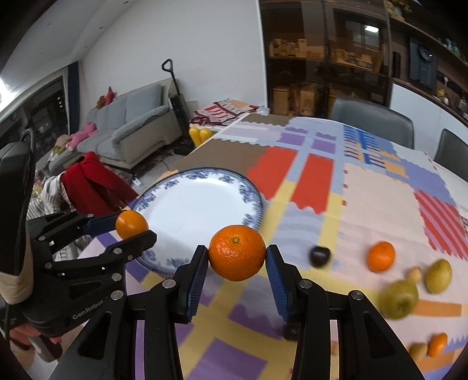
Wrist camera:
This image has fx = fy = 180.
If I'm looking through this camera, how far away is the small orange fruit located at (236,251), in cm? Digits only. 10.5
Is the small orange fruit located at (236,251)'s width under 8.2 cm? True or false? True.
